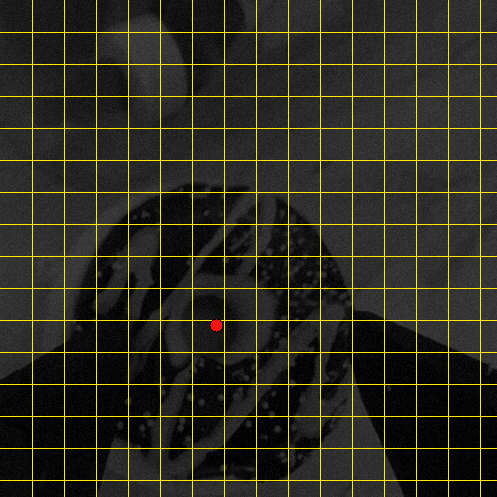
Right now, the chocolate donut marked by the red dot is 1 centimetre from the gripper tips.
